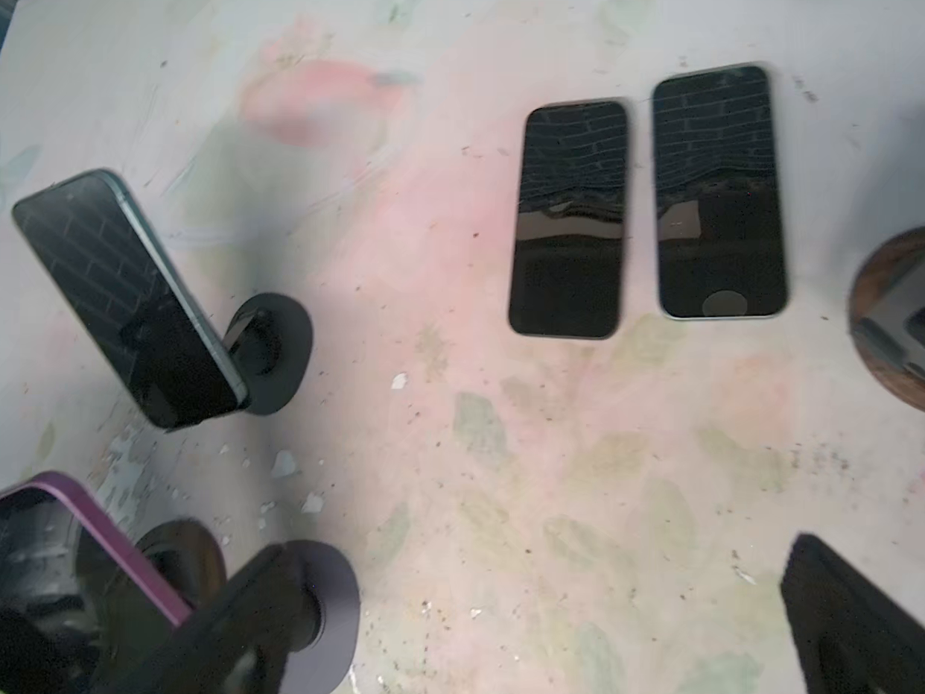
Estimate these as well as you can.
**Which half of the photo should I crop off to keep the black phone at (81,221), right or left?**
right

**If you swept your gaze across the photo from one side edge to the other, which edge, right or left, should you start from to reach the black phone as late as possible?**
right

